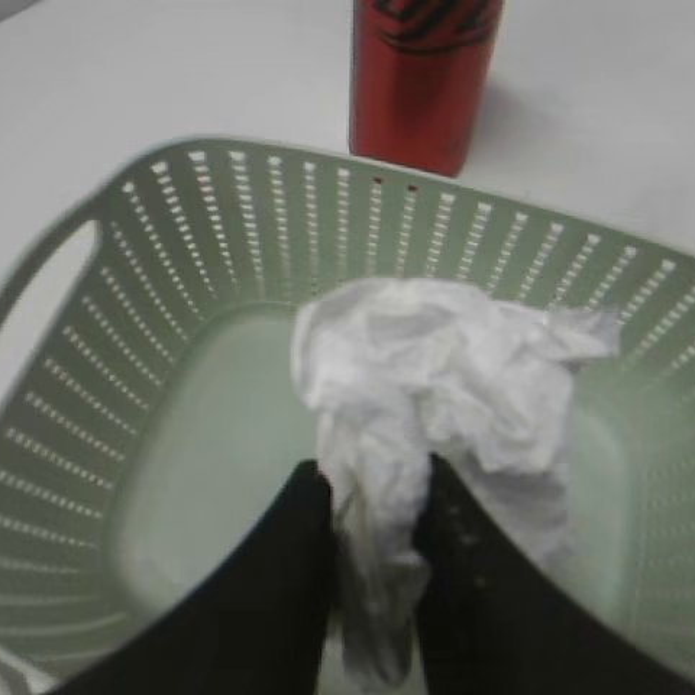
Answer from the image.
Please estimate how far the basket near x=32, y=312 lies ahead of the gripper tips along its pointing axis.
164 mm along the approach axis.
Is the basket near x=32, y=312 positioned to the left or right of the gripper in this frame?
Going by the photo, left.
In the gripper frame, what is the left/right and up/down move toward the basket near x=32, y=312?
It's 132 mm to the left and 25 mm down in the gripper's frame.
